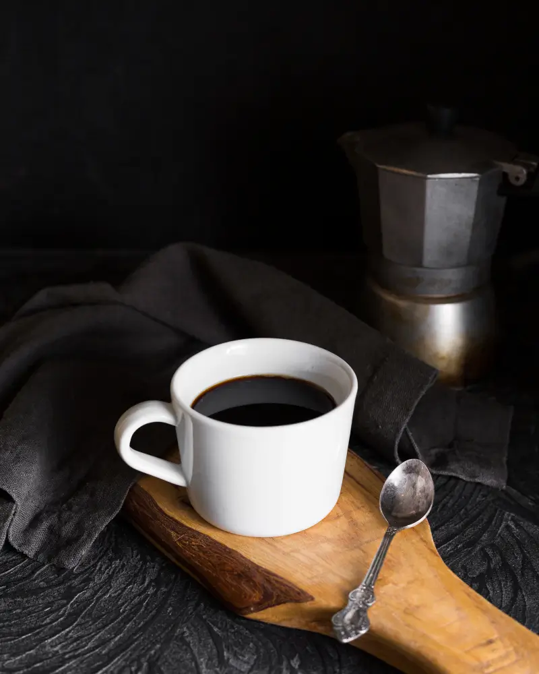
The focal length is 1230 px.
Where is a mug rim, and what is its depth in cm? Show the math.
Position in the image: (262, 429)
Edge pixels: (170, 393), (356, 380)
Span in the image = √((356 - 170)² + (393 - 380)²) = 186 px
Real span ≈ 8.3 cm
Distance from the camera = focal length × real span / span in the image = 1230 × 8.3 / 186 = 54.9 cm
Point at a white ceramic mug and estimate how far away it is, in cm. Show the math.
Position in the image: (252, 453)
Edge pixels: (116, 441), (349, 437)
Span in the image = √((349 - 116)² + (441 - 437)²) = 233 px
Real span ≈ 10.5 cm
Distance from the camera = focal length × real span / span in the image = 1230 × 10.5 / 233 = 55.4 cm
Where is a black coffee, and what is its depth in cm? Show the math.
Position in the image: (264, 400)
Edge pixels: (193, 403), (333, 400)
Span in the image = √((333 - 193)² + (403 - 400)²) = 140 px
Real span ≈ 6.6 cm
Distance from the camera = focal length × real span / span in the image = 1230 × 6.6 / 140 = 58.0 cm
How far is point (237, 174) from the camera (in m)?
0.87
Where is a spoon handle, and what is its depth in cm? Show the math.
Position in the image: (361, 596)
Edge pixels: (342, 642), (393, 526)
Span in the image = √((393 - 342)² + (642 - 526)²) = 127 px
Real span ≈ 5.4 cm
Distance from the camera = focal length × real span / span in the image = 1230 × 5.4 / 127 = 52.3 cm
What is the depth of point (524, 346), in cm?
77.1
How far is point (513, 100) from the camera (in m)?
0.82
